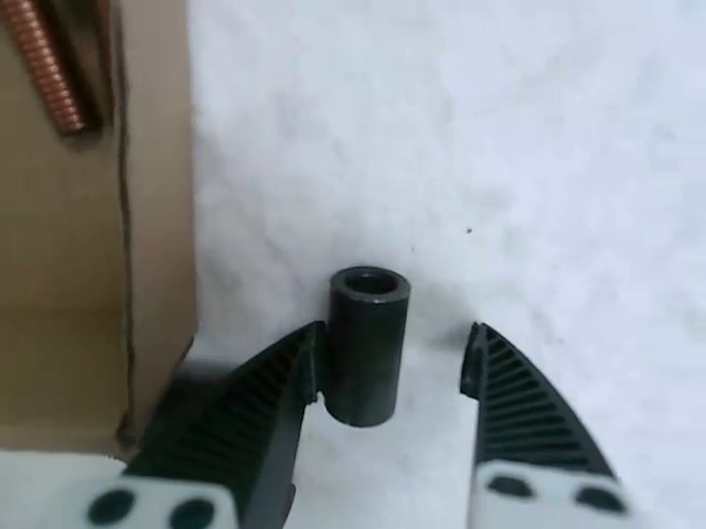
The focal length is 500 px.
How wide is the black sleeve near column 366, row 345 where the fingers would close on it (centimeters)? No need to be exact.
2 centimeters.
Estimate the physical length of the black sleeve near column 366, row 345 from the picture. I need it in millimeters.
39 millimeters.
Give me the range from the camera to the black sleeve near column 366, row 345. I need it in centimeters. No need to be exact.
11 centimeters.
